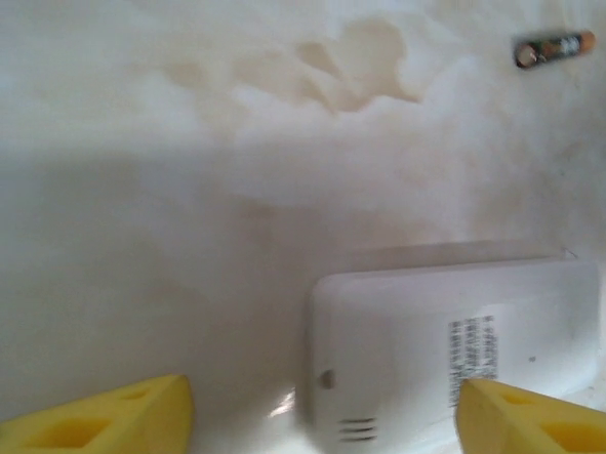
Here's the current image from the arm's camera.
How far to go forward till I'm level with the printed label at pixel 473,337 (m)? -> 0.028 meters.
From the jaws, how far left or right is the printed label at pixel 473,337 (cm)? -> Right by 4.5 centimeters.
